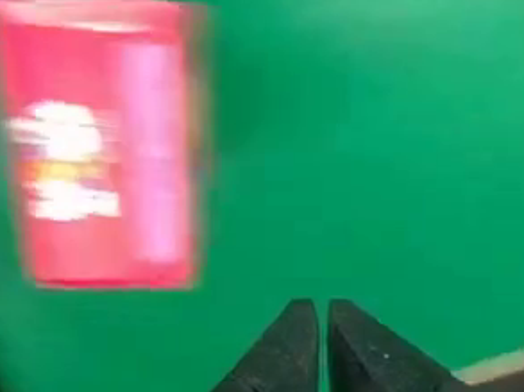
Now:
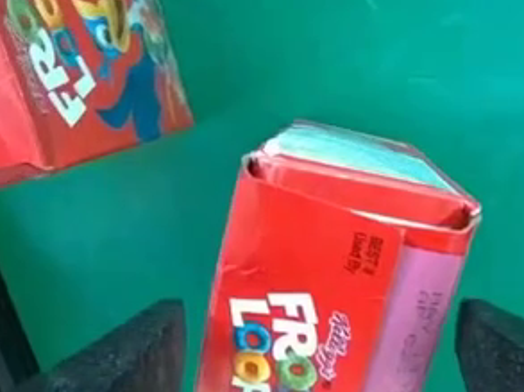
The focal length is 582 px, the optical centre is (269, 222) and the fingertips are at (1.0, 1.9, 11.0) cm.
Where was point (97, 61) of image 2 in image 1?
out of view
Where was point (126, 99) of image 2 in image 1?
out of view
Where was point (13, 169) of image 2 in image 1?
out of view
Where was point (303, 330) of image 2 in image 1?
[87, 134]
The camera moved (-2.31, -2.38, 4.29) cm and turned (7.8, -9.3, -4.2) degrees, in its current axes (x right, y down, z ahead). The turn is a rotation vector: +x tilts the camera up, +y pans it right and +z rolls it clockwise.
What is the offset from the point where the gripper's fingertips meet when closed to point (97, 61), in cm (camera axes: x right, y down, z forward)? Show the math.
In image 1: out of view, so can't triangulate
Depth by eye: about 14.3 cm
Right of the camera = (x - centre x) * depth / focal length = (97 - 269) * 14.3 / 582 = -4.2 cm
Down from the camera = (y - centre y) * depth / focal length = (61 - 222) * 14.3 / 582 = -4.0 cm
Offset = (right, down, depth) - fingertips = (-4.2, -4.0, 14.3) - (1.0, 1.9, 11.0) = (-5.2, -5.9, 3.3) cm
Would the fingertips close on that exact spot? no
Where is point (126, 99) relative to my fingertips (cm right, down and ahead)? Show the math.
In image 1: out of view, so can't triangulate
Depth by eye: about 15.4 cm
Right of the camera = (x - centre x) * depth / focal length = (126 - 269) * 15.4 / 582 = -3.8 cm
Down from the camera = (y - centre y) * depth / focal length = (99 - 222) * 15.4 / 582 = -3.3 cm
Offset = (right, down, depth) - fingertips = (-3.8, -3.3, 15.4) - (1.0, 1.9, 11.0) = (-4.8, -5.2, 4.4) cm
Would the fingertips close on that exact spot? no
